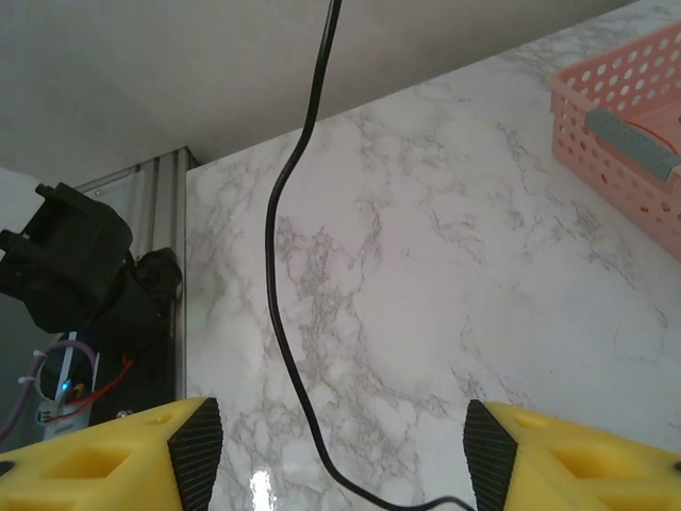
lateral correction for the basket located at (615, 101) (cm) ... right 25.6
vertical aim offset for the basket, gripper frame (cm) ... up 3.4
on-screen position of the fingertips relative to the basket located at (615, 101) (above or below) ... below
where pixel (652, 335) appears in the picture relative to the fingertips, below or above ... above
